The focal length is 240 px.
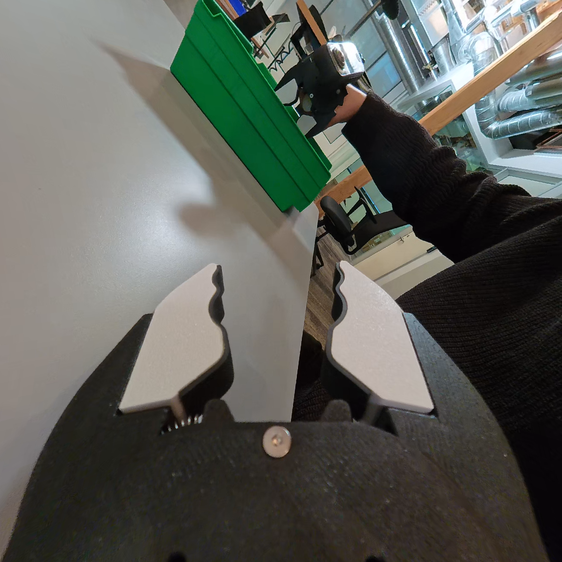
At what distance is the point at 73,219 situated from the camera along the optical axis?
0.430 ft

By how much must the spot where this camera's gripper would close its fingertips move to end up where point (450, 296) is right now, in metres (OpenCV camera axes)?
(0.205, 0.029, 0.140)

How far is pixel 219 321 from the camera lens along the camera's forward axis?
0.344 ft

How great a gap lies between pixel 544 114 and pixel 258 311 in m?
3.99

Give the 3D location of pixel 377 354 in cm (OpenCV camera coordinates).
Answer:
(3.0, 2.3, 7.3)

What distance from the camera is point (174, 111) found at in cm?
29.5

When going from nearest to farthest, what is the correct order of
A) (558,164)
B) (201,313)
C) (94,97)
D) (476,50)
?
(201,313) → (94,97) → (558,164) → (476,50)

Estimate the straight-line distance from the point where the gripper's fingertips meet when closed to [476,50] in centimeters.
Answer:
444.4

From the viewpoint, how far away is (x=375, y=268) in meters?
3.57

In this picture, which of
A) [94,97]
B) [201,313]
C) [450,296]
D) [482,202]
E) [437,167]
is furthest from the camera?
[437,167]

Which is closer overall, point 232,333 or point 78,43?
point 232,333

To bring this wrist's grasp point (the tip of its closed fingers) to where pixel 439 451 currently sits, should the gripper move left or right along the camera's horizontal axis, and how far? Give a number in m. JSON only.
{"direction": "right", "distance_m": 0.035}

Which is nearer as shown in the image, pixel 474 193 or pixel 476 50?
pixel 474 193

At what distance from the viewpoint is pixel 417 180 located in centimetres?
40.7

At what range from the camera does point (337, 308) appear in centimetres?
10.2

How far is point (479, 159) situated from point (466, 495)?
5452 mm

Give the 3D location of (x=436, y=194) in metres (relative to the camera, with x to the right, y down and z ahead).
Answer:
(0.261, -0.145, 0.395)

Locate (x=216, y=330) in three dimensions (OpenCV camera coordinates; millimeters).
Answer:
(-22, 17, 82)

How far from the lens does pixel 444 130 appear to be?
4.46m

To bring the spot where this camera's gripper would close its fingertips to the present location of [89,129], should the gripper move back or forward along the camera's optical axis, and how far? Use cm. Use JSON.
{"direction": "forward", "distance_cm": 2.9}

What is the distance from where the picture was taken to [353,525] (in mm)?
39

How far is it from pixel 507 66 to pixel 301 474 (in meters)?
3.36

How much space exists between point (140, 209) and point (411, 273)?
3.21m

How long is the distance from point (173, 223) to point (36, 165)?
79 millimetres

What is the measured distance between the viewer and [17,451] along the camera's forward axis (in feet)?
0.26

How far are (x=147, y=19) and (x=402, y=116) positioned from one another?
0.45m

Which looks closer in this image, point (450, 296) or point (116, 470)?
point (116, 470)
